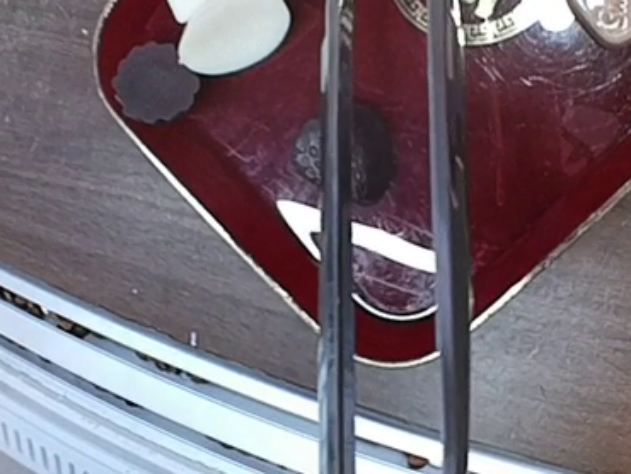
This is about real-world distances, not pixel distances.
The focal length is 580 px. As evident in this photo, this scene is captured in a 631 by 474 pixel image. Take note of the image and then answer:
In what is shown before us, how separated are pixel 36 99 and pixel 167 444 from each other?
16.9cm

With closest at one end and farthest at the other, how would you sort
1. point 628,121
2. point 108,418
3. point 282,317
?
1. point 628,121
2. point 282,317
3. point 108,418

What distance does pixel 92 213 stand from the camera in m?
0.239

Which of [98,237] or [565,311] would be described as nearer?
[565,311]

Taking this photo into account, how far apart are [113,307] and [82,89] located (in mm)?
95

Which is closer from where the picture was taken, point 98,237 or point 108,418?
point 98,237

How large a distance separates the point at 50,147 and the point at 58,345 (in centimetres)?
9.7

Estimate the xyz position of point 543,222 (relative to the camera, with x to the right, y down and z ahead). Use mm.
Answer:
(71, -5, 171)

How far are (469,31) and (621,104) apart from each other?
5.2 centimetres

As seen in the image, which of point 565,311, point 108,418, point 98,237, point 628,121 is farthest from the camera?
point 108,418

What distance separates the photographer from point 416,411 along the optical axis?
20.9cm

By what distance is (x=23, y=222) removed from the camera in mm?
256

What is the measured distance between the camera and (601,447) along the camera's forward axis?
0.187 m

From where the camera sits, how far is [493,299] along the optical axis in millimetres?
169

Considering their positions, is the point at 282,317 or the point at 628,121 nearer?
the point at 628,121

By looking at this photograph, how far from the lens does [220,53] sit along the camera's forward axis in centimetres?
18.2

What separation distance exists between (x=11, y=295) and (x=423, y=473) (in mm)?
220

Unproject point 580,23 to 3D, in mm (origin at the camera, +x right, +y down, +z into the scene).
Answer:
(79, -65, 154)

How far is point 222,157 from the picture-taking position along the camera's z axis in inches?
8.09

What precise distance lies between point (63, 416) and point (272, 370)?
0.432 ft

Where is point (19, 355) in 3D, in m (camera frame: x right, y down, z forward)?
(-0.163, 0.063, 0.286)

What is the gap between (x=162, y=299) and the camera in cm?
23.6

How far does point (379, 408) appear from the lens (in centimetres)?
21.5
